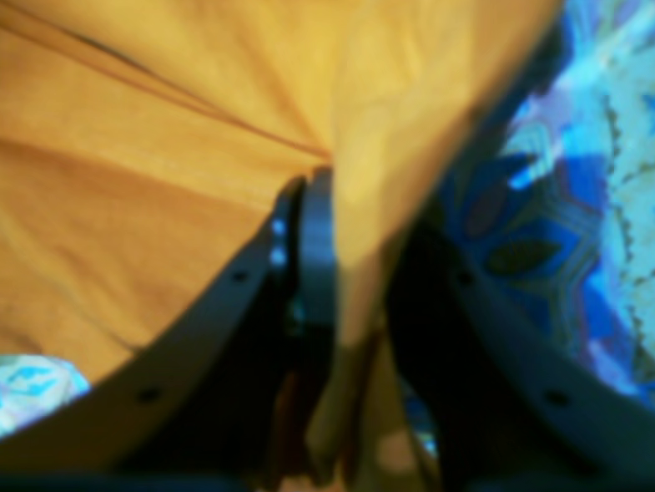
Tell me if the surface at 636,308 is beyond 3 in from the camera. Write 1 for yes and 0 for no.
1
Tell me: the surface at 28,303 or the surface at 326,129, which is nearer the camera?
surface at 326,129
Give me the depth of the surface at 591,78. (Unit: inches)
4.2
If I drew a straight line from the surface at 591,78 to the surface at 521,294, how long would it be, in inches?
2.3
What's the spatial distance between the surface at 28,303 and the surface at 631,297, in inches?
7.3
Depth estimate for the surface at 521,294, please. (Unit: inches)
5.0
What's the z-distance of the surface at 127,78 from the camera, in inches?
5.0
